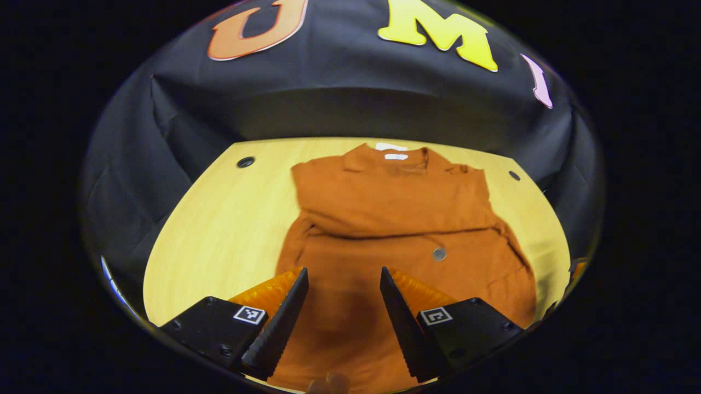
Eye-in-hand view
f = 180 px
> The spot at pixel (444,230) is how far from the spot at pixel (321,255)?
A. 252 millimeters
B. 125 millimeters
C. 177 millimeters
C
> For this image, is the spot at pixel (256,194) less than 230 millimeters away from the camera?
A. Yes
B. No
B
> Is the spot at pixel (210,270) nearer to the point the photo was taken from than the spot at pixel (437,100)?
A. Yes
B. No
A
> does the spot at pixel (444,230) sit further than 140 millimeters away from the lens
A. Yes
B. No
A
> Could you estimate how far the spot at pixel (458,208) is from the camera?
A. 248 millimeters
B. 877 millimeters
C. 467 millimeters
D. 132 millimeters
A
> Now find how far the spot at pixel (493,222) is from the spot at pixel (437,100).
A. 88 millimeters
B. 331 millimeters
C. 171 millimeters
B
